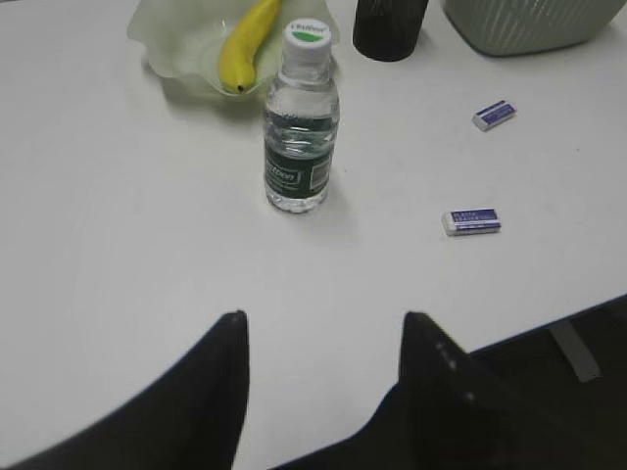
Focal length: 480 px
The distance between the lens and the spot at (486, 402) is 7.8 cm.
The estimated depth of the spot at (602, 250) from the camera is 43.5 cm.
The spot at (67, 60) lies at a distance from the spot at (154, 253) of about 27.1 cm.
Measured in 3D, the distance from the spot at (68, 135) to the spot at (24, 93) is 7.9 cm.
The spot at (602, 250) lies at a distance from the spot at (500, 325) of about 13.3 cm.
